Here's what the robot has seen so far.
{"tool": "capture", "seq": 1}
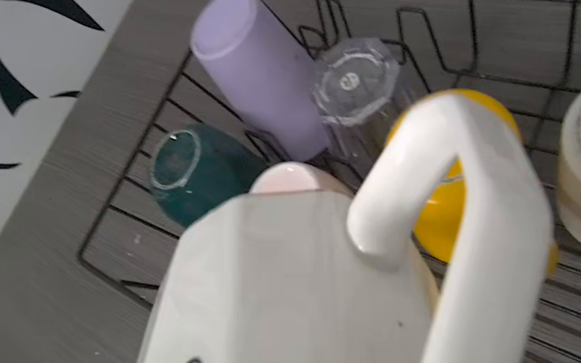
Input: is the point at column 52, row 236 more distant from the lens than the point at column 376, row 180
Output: Yep
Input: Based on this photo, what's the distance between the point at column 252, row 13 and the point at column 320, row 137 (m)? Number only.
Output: 0.116
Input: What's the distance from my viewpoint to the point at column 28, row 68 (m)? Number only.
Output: 0.723
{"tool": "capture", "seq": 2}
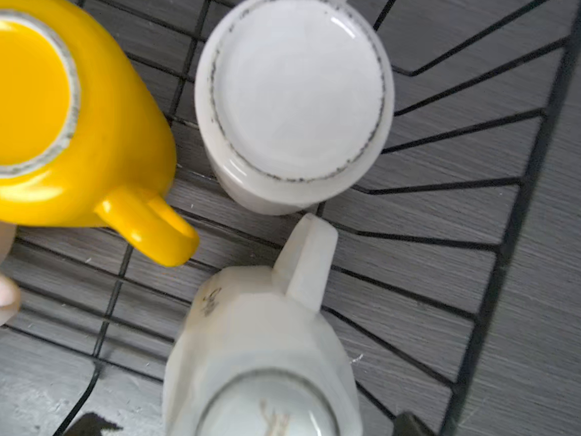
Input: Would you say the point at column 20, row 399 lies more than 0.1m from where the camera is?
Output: Yep
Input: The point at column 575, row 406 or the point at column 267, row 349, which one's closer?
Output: point at column 267, row 349
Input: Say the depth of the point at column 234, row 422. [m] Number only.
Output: 0.099
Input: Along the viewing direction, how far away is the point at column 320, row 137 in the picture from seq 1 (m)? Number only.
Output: 0.427
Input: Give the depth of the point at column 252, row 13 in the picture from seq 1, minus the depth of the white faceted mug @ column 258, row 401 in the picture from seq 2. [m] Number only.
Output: 0.257
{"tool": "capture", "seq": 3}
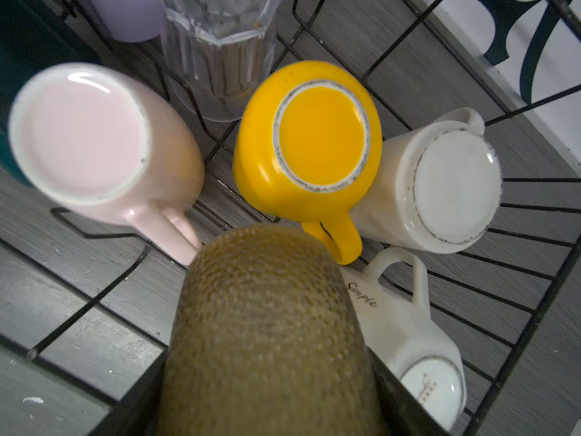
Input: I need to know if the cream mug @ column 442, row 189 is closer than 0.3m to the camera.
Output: Yep
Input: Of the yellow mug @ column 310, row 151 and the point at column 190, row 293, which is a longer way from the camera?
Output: yellow mug @ column 310, row 151
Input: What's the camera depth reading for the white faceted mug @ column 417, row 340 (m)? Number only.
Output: 0.136
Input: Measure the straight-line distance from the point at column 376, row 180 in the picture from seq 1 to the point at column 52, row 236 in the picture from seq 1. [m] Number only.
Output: 0.605
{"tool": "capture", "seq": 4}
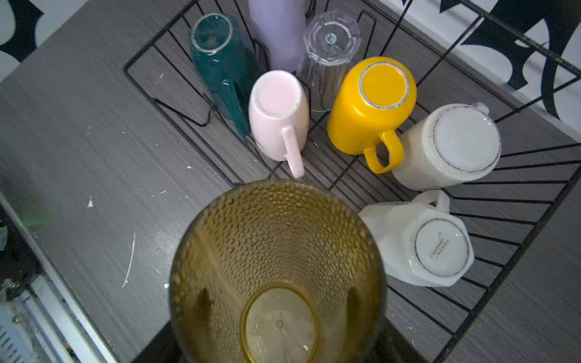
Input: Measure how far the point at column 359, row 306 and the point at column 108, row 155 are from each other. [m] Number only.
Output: 0.442
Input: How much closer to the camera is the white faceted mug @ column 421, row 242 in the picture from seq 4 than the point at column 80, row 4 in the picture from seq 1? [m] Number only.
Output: 0.584
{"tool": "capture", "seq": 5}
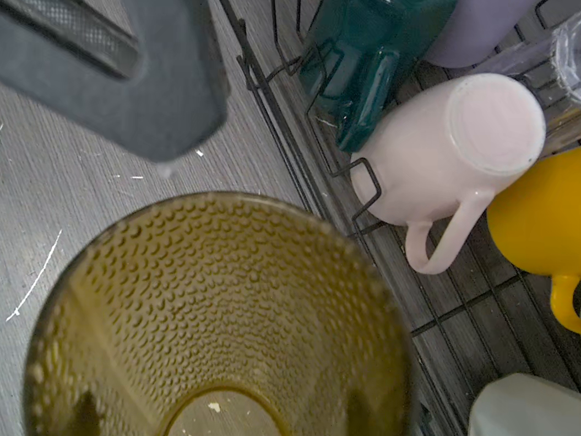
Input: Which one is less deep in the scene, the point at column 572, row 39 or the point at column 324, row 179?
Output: point at column 572, row 39
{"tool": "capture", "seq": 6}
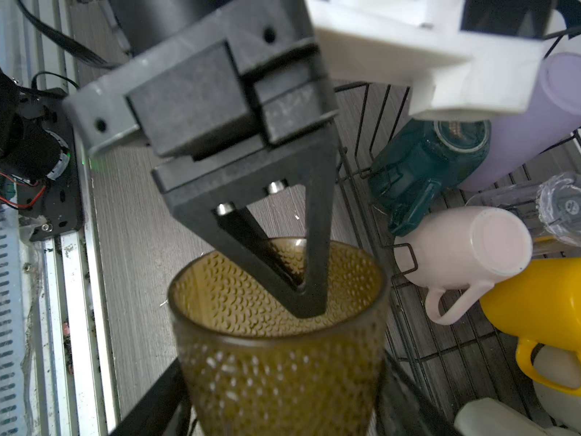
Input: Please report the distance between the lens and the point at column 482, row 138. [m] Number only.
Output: 0.214
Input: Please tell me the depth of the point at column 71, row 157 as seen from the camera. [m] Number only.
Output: 0.320
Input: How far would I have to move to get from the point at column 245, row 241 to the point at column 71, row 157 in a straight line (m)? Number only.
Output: 0.364
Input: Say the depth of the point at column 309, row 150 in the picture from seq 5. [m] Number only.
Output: 0.331
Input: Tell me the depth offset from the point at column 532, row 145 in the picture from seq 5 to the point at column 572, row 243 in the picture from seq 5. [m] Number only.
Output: 0.044
